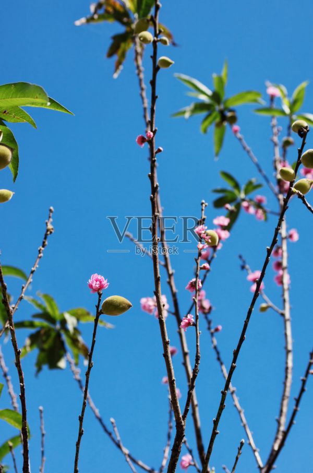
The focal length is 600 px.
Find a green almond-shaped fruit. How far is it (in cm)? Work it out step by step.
Position in the image: (115, 305)
Opposite edges: (101, 307), (130, 303)
Span in the image = sqrt((130 - 101)^2 + (307 - 303)^2) = 29 px
Physical span: about 3.9 cm
Depth = focal length * physical span / span in the image = 600 * 3.9 / 29 = 80.7 cm
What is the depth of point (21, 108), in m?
0.81
